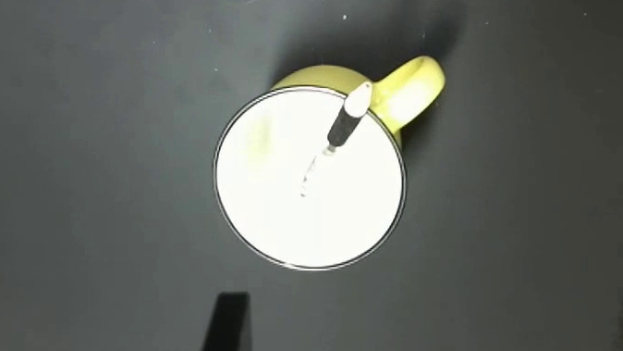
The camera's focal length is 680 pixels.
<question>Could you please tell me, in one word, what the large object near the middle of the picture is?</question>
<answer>Mug</answer>
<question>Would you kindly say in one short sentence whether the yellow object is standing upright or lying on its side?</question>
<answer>It is standing upright.</answer>
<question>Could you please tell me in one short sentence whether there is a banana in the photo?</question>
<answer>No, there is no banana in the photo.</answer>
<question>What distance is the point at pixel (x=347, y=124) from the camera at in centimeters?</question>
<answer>approx. 32.0 cm</answer>
